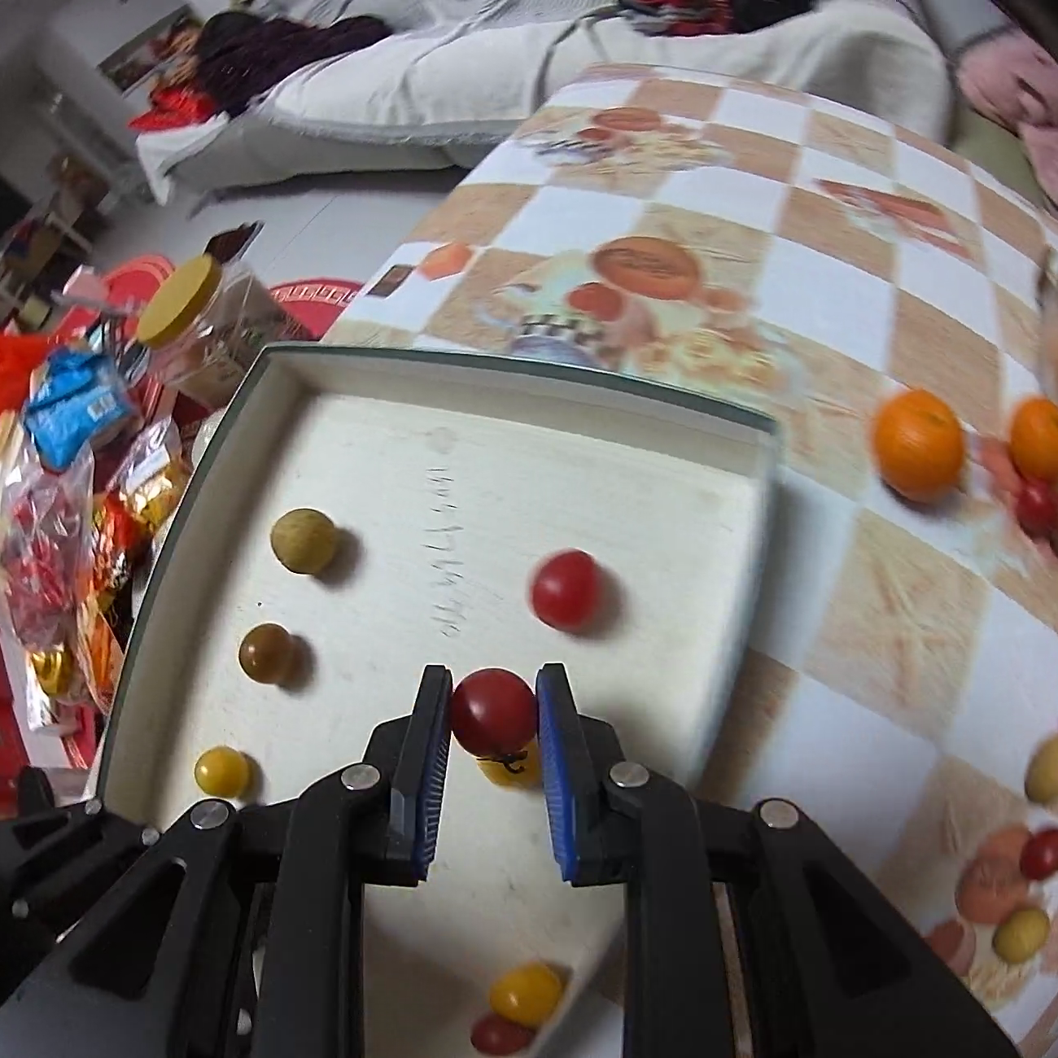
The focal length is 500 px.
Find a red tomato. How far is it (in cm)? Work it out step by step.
Location: (491, 706)
Endpoints: (493, 668), (493, 756)
Size in the image = 756 − 668 = 88 px
Physical size ≈ 2.1 cm
Depth = focal length × physical size ÷ size in the image = 500 × 2.1 ÷ 88 = 11.9 cm
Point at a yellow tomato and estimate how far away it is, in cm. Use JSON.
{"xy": [536, 982], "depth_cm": 11.2}
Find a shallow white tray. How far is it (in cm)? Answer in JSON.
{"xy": [460, 472], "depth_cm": 18.4}
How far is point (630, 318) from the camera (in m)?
0.19
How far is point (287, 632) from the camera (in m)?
0.17
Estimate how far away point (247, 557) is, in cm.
20.4
